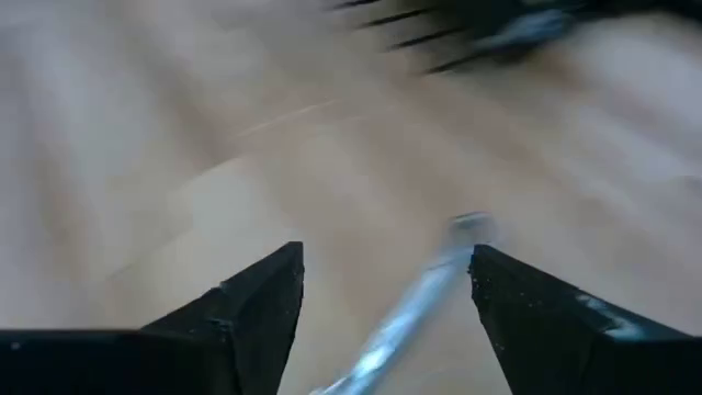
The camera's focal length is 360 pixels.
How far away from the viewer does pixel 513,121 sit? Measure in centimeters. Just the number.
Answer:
20.8
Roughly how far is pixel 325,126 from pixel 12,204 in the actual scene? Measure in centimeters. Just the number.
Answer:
18.0
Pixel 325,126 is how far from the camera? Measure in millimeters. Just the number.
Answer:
216
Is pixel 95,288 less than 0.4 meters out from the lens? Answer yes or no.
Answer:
Yes
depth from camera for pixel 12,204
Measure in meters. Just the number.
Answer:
0.196
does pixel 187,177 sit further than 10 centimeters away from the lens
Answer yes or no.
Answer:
Yes
